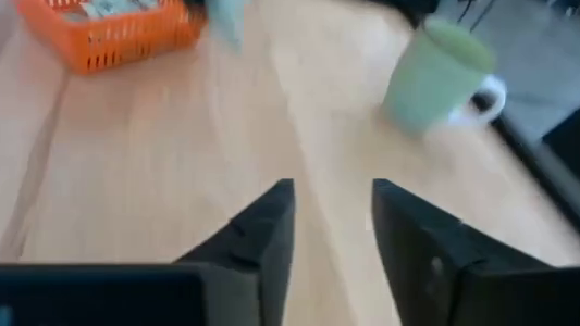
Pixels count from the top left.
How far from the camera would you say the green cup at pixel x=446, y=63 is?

33.1 cm

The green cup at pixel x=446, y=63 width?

11.7 cm

